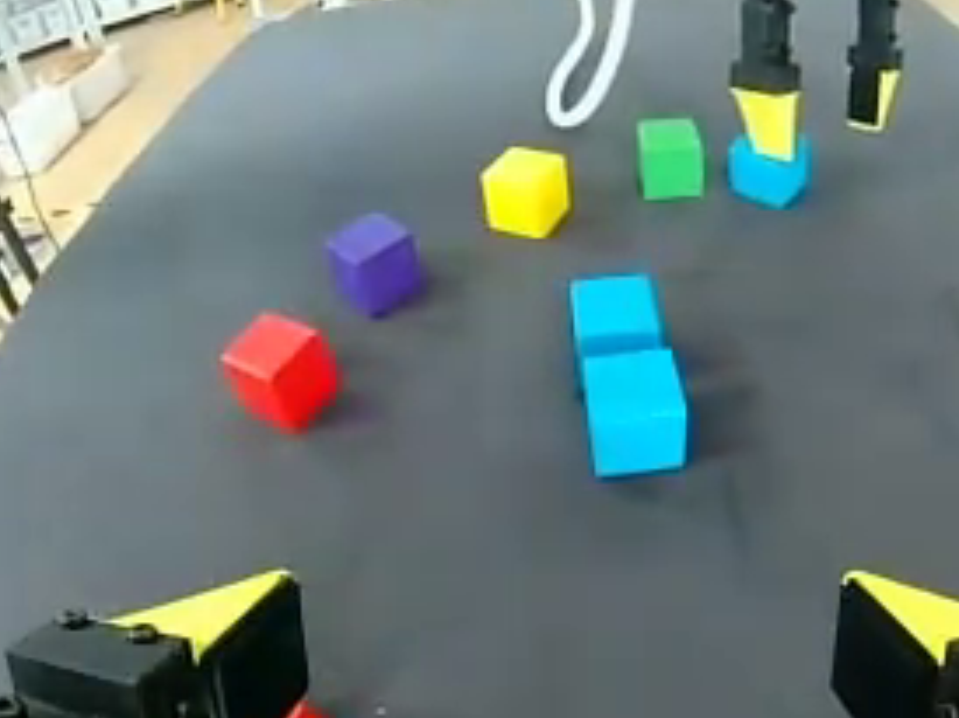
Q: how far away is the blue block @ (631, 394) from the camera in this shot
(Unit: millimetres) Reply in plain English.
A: Roughly 236 millimetres from the viewpoint.
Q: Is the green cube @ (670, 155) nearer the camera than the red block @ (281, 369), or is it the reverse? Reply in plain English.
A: Going with the red block.
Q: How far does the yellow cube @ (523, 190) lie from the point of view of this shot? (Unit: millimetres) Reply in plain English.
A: Around 337 millimetres.
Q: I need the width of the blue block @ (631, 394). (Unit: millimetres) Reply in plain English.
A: I'd put it at 30 millimetres.
